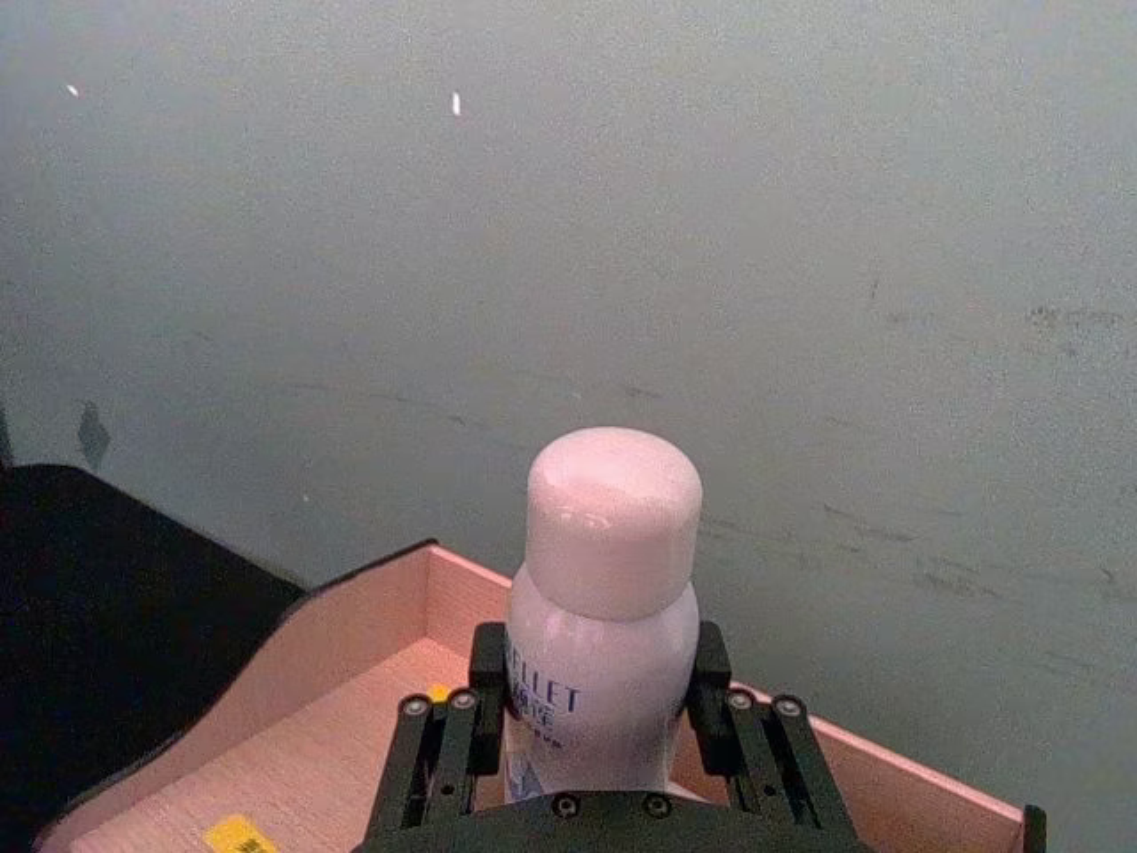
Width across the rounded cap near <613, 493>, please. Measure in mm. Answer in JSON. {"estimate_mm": 31}
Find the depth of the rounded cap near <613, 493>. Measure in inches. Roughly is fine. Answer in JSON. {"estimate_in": 5}
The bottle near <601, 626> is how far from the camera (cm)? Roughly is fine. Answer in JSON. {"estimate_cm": 13}
